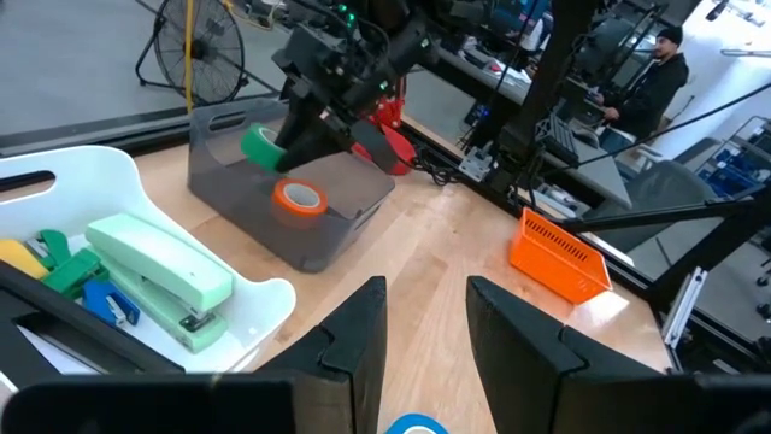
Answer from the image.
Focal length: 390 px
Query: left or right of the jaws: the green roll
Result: Left
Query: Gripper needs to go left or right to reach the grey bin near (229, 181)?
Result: Left
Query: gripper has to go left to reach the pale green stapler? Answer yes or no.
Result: Yes
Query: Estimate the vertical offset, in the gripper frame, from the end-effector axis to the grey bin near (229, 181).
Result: Down by 37 mm
